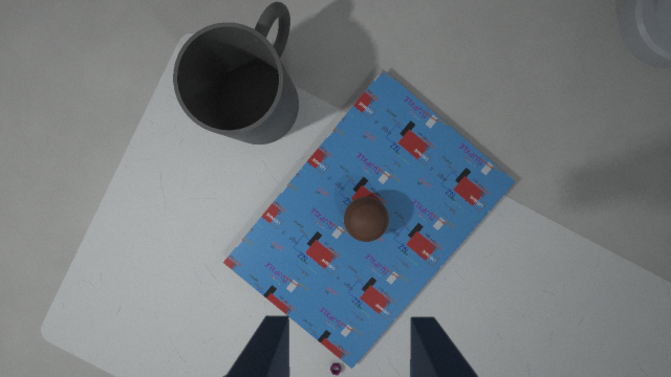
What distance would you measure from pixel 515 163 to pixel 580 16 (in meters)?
0.149

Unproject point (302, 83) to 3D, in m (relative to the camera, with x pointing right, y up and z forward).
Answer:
(-0.032, 0.101, 0.316)

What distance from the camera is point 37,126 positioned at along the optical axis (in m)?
0.322

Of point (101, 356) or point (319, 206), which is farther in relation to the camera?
point (101, 356)

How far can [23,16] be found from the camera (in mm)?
317

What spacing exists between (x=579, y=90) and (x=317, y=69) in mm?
249

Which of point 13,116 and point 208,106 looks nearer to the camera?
point 208,106

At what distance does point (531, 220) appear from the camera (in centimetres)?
31.8

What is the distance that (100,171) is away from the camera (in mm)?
323

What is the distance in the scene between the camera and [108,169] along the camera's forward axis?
323 mm

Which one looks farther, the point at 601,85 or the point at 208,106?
the point at 601,85

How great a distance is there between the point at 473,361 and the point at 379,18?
347mm

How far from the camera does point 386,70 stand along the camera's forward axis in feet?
1.029

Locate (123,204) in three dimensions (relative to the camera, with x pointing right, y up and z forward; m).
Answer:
(-0.209, -0.016, 0.324)

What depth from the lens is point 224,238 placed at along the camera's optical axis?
12.75 inches

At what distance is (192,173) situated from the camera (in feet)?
1.054

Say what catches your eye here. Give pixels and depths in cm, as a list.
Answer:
- mug (238, 80): 31.2 cm
- book (417, 240): 31.1 cm
- ball (366, 219): 27.1 cm
- nut (336, 366): 32.3 cm

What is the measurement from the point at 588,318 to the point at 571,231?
8.8 cm
